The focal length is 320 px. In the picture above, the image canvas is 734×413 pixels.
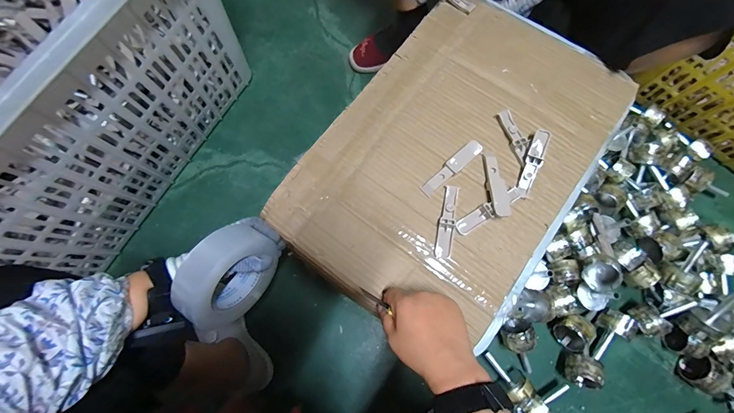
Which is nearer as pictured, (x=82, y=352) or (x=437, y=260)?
(x=82, y=352)

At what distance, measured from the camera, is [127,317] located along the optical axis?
1.128 feet

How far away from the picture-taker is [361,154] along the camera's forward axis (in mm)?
460

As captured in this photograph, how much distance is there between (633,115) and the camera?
748mm

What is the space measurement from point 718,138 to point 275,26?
112.9 centimetres

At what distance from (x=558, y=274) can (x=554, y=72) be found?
1.303ft

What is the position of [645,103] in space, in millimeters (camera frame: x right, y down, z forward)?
(665, -247, 761)

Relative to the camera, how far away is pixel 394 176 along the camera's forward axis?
44.9cm

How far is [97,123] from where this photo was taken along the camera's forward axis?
52.0 cm

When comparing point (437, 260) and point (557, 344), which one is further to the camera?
point (557, 344)

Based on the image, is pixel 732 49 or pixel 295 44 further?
pixel 295 44

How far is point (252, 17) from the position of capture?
90.2cm

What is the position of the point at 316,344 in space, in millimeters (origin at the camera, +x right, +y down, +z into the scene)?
(-107, 291, 672)

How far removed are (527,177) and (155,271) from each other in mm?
493

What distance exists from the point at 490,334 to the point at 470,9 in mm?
504

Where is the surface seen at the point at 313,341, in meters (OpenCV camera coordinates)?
(-0.114, 0.286, 0.674)

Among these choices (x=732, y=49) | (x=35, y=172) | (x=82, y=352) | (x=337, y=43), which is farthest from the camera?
(x=337, y=43)

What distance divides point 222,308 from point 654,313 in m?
0.786

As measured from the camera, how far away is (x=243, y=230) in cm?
39.3

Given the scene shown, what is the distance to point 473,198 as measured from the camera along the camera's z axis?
1.443 feet

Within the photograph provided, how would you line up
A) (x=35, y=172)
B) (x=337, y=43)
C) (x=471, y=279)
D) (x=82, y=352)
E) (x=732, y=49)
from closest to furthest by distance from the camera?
(x=82, y=352), (x=471, y=279), (x=35, y=172), (x=732, y=49), (x=337, y=43)

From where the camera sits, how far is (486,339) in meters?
0.413

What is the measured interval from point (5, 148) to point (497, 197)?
65.0cm
